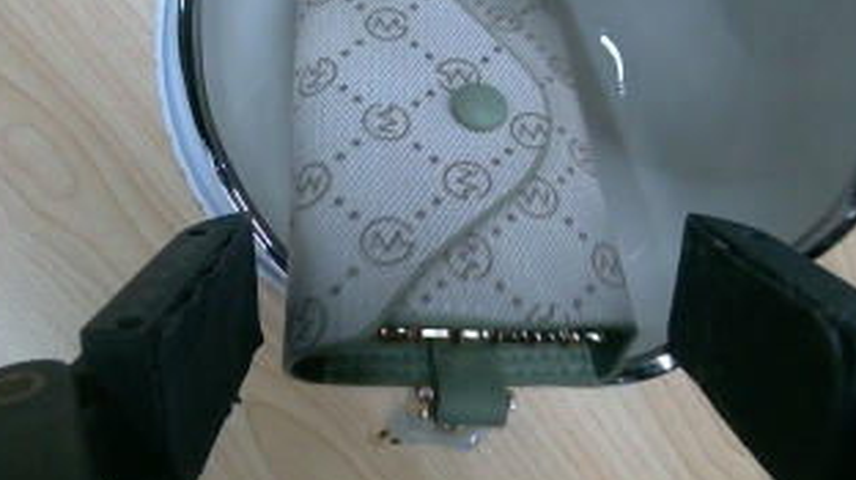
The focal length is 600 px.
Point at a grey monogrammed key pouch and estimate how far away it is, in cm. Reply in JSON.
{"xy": [451, 245], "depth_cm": 9.9}
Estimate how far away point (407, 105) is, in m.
0.109
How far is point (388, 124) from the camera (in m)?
0.107
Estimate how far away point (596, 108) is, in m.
0.150
